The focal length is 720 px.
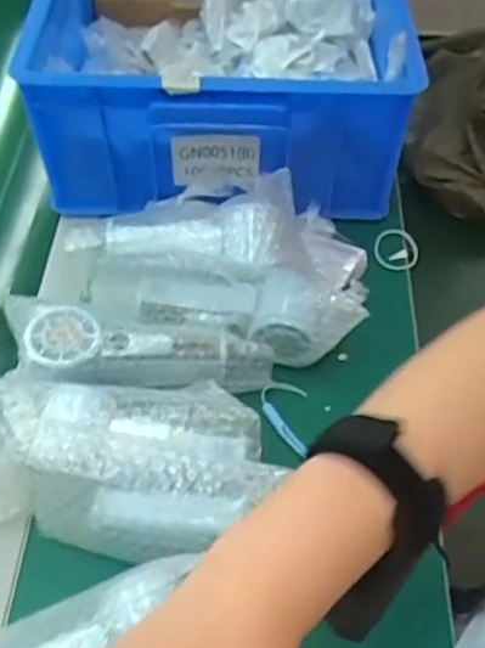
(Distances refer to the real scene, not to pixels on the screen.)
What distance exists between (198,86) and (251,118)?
52 millimetres

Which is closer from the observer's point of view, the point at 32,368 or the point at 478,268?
the point at 32,368

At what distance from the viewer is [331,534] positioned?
0.293m

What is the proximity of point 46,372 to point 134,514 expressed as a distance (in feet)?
0.434

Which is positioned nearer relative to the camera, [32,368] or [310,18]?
[32,368]

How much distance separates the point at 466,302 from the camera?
72.82 inches

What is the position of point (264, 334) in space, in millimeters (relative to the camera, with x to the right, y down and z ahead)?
(18, 9, 580)

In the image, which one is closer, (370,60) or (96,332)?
(96,332)

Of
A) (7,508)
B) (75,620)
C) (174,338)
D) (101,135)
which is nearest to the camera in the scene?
(75,620)

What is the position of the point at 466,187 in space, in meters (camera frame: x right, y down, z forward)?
(0.528, -0.322, 1.671)

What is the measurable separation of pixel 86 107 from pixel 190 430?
0.284 meters

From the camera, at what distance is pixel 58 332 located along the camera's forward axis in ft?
1.804

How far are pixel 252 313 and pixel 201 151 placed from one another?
0.555ft

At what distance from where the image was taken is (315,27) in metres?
0.717

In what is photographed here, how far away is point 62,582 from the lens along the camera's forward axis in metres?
0.507

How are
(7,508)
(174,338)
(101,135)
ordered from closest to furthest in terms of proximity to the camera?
(7,508) < (174,338) < (101,135)

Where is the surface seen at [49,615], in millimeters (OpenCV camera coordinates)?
(-117, 176, 448)

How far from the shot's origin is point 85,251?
61.8 cm

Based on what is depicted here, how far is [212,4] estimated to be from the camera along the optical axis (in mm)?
758

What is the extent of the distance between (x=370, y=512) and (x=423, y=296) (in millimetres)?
1602

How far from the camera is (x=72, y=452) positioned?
45.6cm

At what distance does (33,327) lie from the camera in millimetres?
550

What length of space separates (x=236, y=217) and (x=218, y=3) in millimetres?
294
